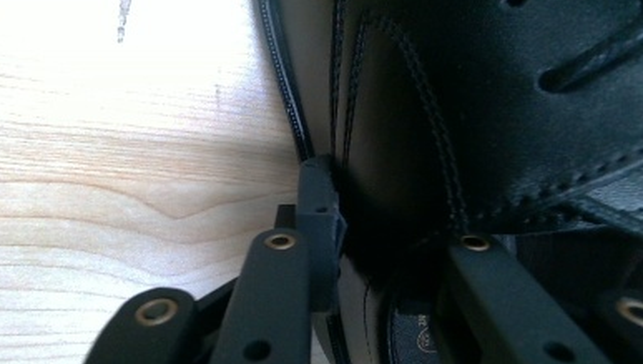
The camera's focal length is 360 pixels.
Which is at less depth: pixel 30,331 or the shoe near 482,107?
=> The shoe near 482,107
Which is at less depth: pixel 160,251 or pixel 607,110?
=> Pixel 607,110
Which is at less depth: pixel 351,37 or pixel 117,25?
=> Pixel 351,37
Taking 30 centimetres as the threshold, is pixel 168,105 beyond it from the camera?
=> No
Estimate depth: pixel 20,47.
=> 12.4 centimetres
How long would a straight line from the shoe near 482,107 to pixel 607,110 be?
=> 2.0 centimetres
